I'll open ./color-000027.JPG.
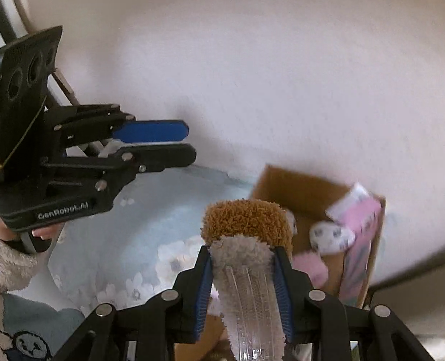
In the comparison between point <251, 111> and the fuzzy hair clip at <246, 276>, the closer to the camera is the fuzzy hair clip at <246, 276>.
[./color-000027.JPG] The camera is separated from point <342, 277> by twenty-six centimetres.
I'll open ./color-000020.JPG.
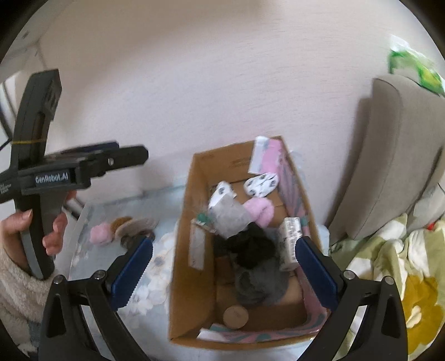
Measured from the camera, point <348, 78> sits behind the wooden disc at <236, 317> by four centimetres.
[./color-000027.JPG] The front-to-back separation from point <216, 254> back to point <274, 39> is seven centimetres.
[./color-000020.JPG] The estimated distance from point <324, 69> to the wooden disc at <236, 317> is forty-one centimetres.
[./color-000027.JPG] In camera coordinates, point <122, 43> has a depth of twenty-six centimetres.
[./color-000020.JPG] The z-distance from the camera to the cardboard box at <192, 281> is eighteen centimetres.
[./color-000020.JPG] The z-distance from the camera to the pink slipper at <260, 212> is twenty-six centimetres.
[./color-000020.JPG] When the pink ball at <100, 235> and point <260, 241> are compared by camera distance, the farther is the pink ball at <100, 235>.
